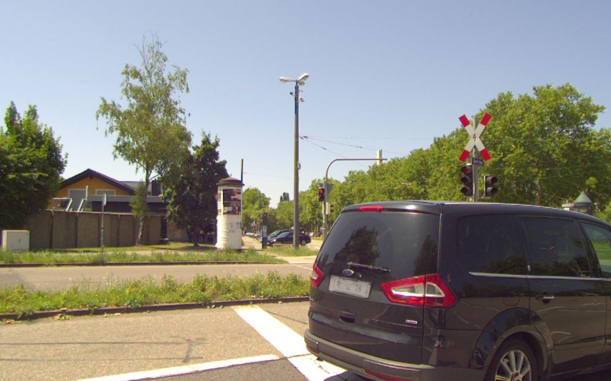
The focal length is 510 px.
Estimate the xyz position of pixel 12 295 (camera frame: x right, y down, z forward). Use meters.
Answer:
(-4.57, 1.57, 7.54)

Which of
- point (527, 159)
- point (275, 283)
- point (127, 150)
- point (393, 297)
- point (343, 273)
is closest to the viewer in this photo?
point (393, 297)

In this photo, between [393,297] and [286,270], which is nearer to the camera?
[393,297]

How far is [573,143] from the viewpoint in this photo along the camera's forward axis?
5190cm

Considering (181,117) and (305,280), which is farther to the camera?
(181,117)

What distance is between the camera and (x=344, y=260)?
386 cm

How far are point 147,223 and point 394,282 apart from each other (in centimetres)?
3871

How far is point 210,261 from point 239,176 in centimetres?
1294

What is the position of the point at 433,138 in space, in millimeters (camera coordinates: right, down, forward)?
(19104, -7407, 79674)

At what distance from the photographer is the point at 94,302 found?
7.89 meters

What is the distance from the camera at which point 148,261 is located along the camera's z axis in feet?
54.2

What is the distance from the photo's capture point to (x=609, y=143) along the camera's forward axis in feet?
167

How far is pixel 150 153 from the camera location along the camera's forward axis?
33083 mm

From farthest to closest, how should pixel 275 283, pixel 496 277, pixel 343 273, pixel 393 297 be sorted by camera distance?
pixel 275 283 → pixel 496 277 → pixel 343 273 → pixel 393 297

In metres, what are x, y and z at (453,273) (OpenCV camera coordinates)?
(1.07, 0.59, 3.83)

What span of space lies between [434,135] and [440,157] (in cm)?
344

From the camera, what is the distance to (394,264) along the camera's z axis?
3581 mm

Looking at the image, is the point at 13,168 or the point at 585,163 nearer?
the point at 13,168

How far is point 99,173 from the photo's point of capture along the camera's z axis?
5283cm

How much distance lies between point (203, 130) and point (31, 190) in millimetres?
15238

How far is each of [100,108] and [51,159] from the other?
753 centimetres

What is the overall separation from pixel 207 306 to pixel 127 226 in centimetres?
3103

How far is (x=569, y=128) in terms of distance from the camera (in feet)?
188
